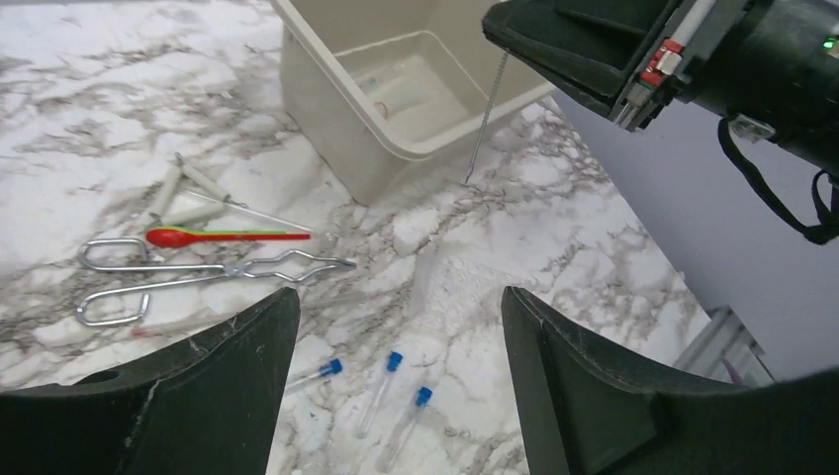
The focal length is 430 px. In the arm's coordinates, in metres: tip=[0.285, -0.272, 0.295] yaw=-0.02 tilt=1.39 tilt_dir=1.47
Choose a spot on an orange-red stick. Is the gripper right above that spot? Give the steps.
Orange-red stick: pixel (227, 237)
Where the gripper would land: (286, 407)
Offset right in the picture ≈ -0.078 m
Offset up in the picture ≈ 0.149 m
Picture right, in the arm's axes = (cos(yaw), sin(yaw)) = (cos(-0.02), sin(-0.02)) = (1.000, -0.020)
Picture up, in the arm's axes = (-sin(yaw), cos(yaw)) = (0.020, 1.000)
Move = offset right × picture right + offset up × picture up = -0.078 × (1.000, -0.020) + 0.149 × (0.020, 1.000) = (-0.075, 0.151) m
Target = tip + move = (0.285, -0.272) + (-0.075, 0.151) = (0.210, -0.121) m
Length of the move = √((-0.075)² + 0.151²) = 0.169 m
Lined up (within 0.02 m)? 0.169 ≥ 0.02, so no
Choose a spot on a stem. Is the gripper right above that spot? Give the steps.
Stem: pixel (483, 125)
Where the gripper would land: (286, 407)
Offset right in the picture ≈ 0.129 m
Offset up in the picture ≈ 0.245 m
Picture right, in the arm's axes = (cos(yaw), sin(yaw)) = (cos(-0.02), sin(-0.02)) = (1.000, -0.020)
Picture up, in the arm's axes = (-sin(yaw), cos(yaw)) = (0.020, 1.000)
Move = offset right × picture right + offset up × picture up = 0.129 × (1.000, -0.020) + 0.245 × (0.020, 1.000) = (0.134, 0.242) m
Target = tip + move = (0.285, -0.272) + (0.134, 0.242) = (0.419, -0.030) m
Length of the move = √(0.134² + 0.242²) = 0.277 m
Lined up (within 0.02 m)? 0.277 ≥ 0.02, so no
